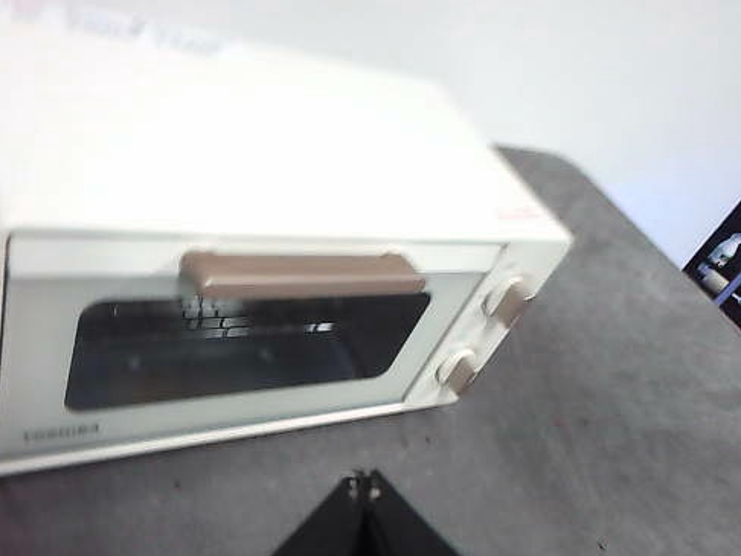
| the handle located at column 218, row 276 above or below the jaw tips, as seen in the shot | Above |
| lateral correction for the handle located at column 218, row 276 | Left 0.069 m |
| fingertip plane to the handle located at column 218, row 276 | 0.210 m |
